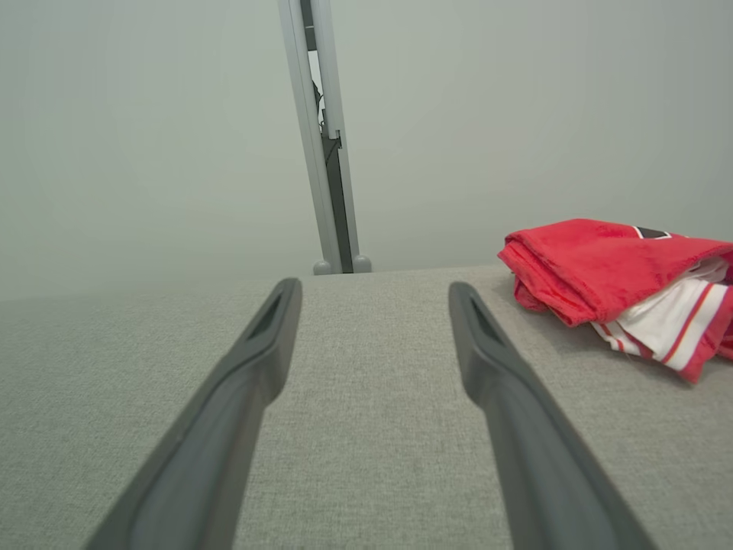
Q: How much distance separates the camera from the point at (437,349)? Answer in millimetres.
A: roughly 293 millimetres
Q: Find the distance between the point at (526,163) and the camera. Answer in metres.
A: roughly 0.715 metres
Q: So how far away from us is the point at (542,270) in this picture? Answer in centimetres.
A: roughly 32.3 centimetres
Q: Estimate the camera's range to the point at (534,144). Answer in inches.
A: roughly 27.5 inches
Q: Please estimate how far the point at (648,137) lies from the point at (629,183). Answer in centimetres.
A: roughly 8.5 centimetres
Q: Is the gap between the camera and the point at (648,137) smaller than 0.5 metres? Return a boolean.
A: false
